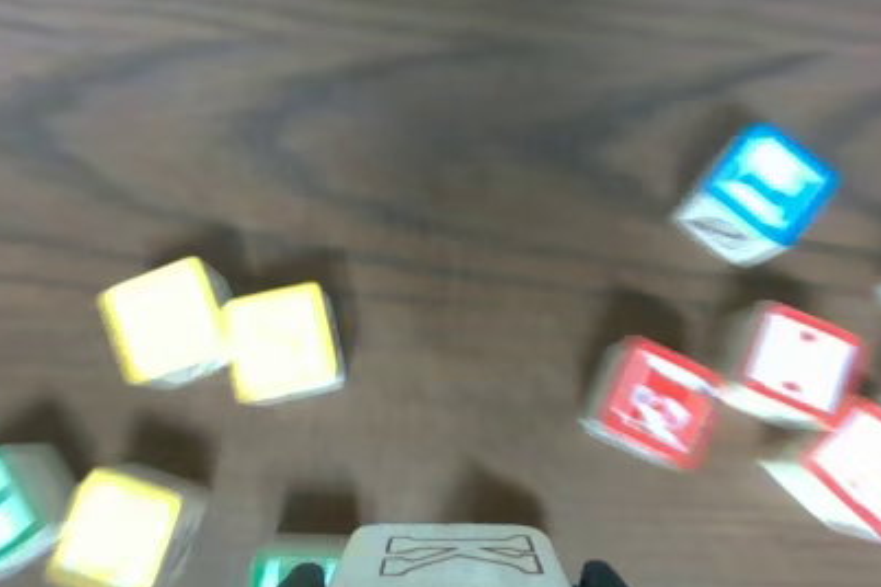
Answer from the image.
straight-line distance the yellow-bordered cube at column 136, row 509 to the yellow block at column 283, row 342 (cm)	6.5
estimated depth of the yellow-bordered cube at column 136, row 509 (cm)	20.7
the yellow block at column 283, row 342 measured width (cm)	3.1
